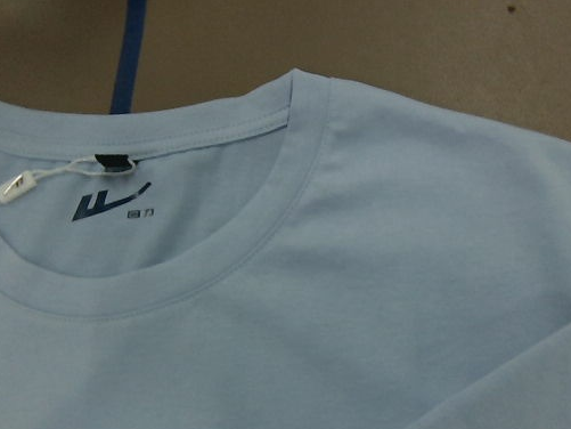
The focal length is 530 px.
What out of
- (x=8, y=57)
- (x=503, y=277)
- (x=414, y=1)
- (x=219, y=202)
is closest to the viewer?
(x=503, y=277)

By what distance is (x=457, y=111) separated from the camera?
23.6cm

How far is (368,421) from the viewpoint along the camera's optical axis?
194 mm

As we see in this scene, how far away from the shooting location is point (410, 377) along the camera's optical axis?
0.648 ft

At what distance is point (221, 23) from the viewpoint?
26.9 cm

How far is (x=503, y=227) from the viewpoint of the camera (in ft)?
0.698

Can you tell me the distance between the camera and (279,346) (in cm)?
20.9

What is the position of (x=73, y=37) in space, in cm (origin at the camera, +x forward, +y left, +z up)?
(27.8, 10.9, 9.1)

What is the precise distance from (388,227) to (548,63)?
0.108 meters

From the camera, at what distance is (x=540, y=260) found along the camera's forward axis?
0.206 metres

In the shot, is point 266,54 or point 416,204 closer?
point 416,204

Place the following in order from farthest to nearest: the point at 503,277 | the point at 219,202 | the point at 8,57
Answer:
the point at 8,57 > the point at 219,202 > the point at 503,277

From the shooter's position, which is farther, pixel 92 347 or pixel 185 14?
pixel 185 14

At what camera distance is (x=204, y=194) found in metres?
0.237

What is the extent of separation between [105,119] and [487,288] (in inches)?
7.44

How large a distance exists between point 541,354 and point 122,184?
186 millimetres

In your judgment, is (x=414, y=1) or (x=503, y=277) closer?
(x=503, y=277)

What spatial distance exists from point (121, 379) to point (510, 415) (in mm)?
147

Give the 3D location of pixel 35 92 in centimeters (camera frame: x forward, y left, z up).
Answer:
(26.9, 12.4, 6.0)

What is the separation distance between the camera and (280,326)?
211 millimetres

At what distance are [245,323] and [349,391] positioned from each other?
0.049m

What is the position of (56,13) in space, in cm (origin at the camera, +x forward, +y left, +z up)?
(28.5, 12.0, 10.6)

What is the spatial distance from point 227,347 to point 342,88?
4.99 inches
